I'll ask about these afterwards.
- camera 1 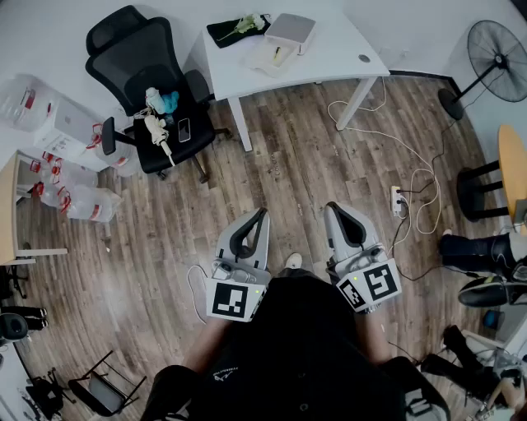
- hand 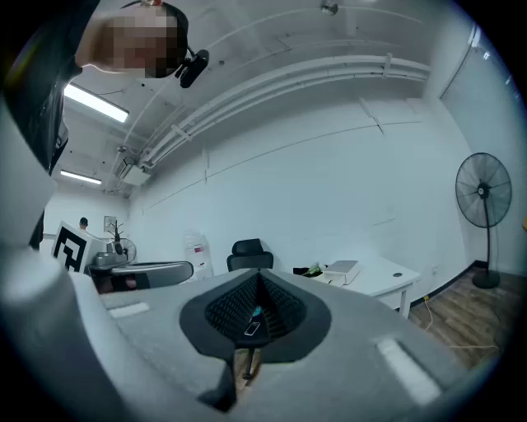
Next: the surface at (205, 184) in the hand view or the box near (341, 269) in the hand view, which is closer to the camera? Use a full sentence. Looking at the surface at (205, 184) in the hand view and the box near (341, 269) in the hand view, what sits nearer the lens is the box near (341, 269) in the hand view.
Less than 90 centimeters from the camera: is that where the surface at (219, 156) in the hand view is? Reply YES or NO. NO
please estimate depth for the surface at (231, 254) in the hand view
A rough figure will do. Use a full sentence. The surface at (231, 254) in the hand view is at a depth of 148 centimeters.
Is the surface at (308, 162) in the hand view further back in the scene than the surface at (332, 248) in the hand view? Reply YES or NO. YES
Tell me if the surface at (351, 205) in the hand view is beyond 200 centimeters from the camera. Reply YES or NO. NO
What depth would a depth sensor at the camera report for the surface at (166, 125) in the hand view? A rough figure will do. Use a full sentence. The surface at (166, 125) in the hand view is at a depth of 171 centimeters.
